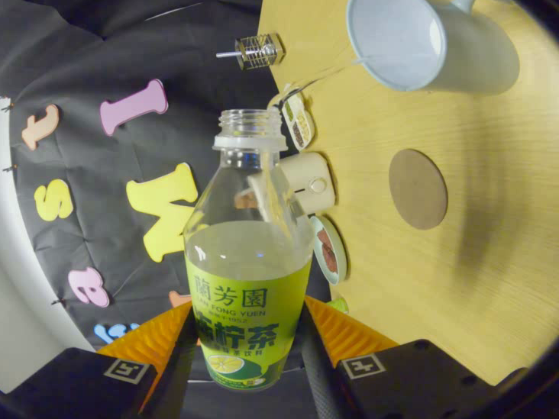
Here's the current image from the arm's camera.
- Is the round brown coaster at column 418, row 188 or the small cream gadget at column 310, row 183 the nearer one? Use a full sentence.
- Between the small cream gadget at column 310, row 183 and the round brown coaster at column 418, row 188, the nearer to the camera turns out to be the round brown coaster.
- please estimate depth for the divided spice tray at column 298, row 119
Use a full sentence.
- Measured from the camera, the divided spice tray at column 298, row 119 is 59.8 centimetres away.
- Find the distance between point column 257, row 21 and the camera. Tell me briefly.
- The depth at point column 257, row 21 is 64.1 centimetres.
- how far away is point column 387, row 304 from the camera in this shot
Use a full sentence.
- The range from the camera to point column 387, row 304 is 46.6 centimetres.
